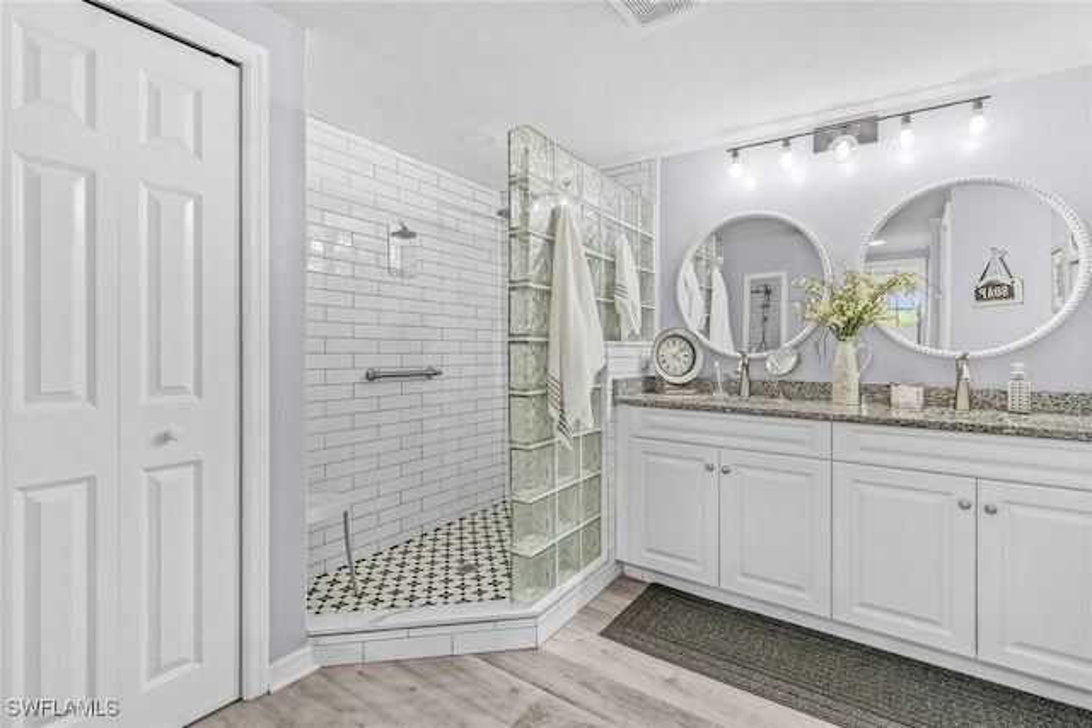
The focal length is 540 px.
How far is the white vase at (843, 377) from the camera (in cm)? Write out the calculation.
Opposite edges: (846, 340), (845, 406)
True size ≈ 30.3 cm
Apparent size = √((846 - 845)² + (406 - 340)²) = 66 px
Depth = focal length · true size / apparent size = 540 · 30.3 / 66 = 247.9 cm
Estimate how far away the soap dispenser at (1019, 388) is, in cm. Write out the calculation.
Opposite edges: (1018, 362), (1018, 413)
True size ≈ 20.8 cm
Apparent size = 413 - 362 = 51 px
Depth = focal length · true size / apparent size = 540 · 20.8 / 51 = 220.2 cm
